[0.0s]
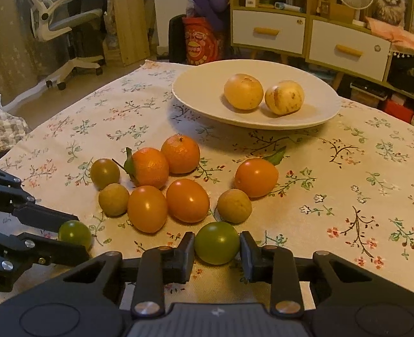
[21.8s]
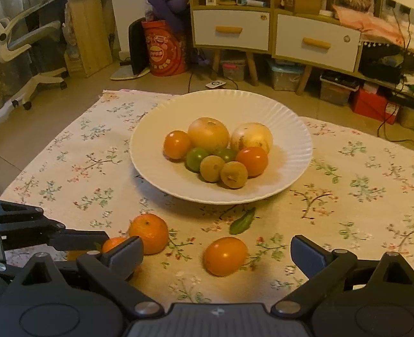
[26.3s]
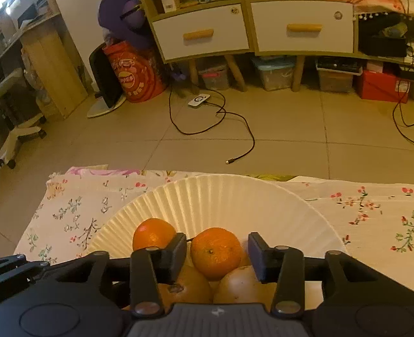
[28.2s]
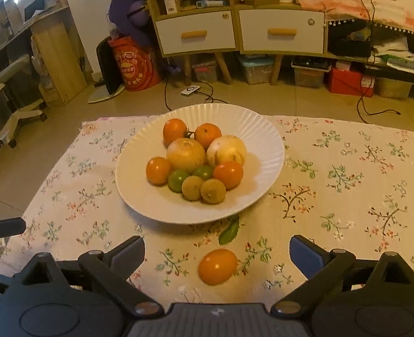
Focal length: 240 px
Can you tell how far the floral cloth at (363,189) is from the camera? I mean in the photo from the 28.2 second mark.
248 mm

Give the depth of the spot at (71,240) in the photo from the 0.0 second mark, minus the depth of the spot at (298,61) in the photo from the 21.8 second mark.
-783 mm

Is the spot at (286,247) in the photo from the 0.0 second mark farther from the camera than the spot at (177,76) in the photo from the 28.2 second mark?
No

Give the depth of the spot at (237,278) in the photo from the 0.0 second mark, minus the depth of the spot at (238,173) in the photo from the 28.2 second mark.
-110 mm

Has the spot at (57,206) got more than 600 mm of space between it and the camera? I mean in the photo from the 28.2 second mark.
No

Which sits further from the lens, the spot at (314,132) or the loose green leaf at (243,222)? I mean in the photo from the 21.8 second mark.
The spot at (314,132)

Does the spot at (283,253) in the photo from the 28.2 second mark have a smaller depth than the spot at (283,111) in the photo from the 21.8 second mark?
Yes

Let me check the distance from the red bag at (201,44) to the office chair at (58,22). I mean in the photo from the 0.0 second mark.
1071 mm

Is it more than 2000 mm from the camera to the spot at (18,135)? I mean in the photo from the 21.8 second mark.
No

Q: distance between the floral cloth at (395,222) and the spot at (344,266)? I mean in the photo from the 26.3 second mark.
146 mm

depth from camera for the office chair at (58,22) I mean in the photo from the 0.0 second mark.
1210 mm

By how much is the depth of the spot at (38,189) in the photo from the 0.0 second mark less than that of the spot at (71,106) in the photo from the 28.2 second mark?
1248 mm

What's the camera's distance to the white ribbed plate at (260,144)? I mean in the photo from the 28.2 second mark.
297 mm

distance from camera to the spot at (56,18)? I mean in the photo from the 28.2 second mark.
1212 mm

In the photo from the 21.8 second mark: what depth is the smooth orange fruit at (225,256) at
183 mm

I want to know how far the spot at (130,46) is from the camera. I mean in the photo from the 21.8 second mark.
1160 mm

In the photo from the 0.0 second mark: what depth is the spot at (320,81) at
299 mm

